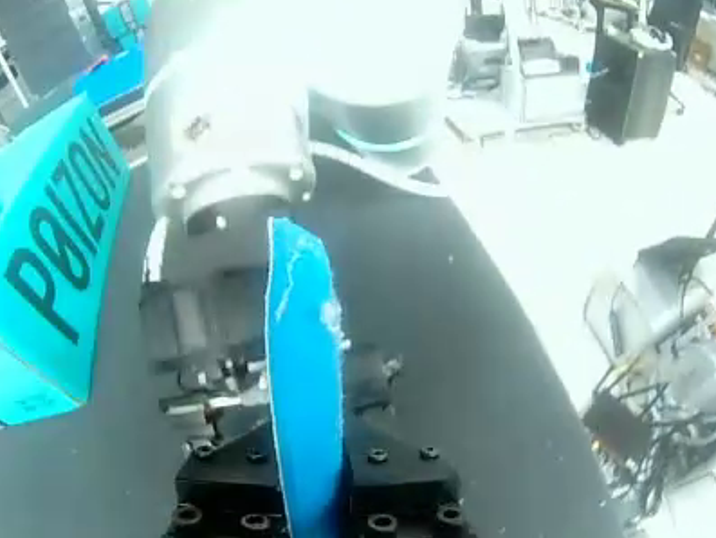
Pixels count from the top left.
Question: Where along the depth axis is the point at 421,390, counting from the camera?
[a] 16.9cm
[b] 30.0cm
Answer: b

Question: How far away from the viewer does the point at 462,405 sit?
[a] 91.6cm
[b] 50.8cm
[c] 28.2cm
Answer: c

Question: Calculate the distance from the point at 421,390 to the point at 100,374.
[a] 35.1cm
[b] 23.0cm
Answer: a

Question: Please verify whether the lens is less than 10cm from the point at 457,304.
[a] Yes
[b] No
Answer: b

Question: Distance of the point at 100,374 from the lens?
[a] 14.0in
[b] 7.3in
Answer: a

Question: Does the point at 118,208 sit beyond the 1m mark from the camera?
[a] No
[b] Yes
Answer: a

